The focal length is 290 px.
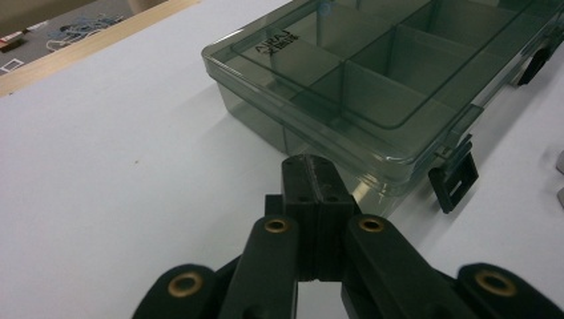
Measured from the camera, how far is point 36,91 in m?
0.238

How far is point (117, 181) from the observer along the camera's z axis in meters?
0.168

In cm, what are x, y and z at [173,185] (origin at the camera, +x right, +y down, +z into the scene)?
(-6.1, 1.5, 16.3)

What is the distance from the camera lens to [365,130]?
4.48 inches

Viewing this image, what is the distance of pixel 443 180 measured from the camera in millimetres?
119

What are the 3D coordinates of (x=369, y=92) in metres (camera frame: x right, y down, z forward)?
(0.043, -0.033, 0.141)

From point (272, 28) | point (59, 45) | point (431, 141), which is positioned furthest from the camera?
point (59, 45)

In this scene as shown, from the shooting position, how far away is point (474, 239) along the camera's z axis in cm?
12.7

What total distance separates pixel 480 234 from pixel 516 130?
0.249 feet

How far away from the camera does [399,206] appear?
0.141 m

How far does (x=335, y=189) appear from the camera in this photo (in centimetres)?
8.1

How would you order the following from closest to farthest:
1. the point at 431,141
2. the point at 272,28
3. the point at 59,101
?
the point at 431,141 < the point at 272,28 < the point at 59,101

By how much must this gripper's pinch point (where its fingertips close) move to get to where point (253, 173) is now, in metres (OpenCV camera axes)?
(-0.026, 0.002, 0.050)

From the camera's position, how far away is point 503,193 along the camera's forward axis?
0.140 m

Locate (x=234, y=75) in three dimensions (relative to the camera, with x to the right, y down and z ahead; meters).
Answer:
(-0.024, -0.044, 0.150)

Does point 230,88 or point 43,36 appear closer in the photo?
point 230,88

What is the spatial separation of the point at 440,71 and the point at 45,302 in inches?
8.98

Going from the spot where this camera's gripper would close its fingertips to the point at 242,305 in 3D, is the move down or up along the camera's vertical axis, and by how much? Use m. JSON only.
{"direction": "down", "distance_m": 0.018}

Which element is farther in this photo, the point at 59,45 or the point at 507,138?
the point at 59,45

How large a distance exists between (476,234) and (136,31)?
37.6 centimetres

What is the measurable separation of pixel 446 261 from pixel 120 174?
6.99 inches

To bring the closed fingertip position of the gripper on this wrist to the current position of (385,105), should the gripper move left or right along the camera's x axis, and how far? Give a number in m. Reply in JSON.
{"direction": "right", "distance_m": 0.036}

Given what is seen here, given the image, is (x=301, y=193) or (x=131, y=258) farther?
(x=131, y=258)

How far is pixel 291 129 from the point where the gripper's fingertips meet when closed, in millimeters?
32

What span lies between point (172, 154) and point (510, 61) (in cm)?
18.3

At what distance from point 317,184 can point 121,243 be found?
0.369 ft

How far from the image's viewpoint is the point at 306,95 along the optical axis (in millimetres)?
132
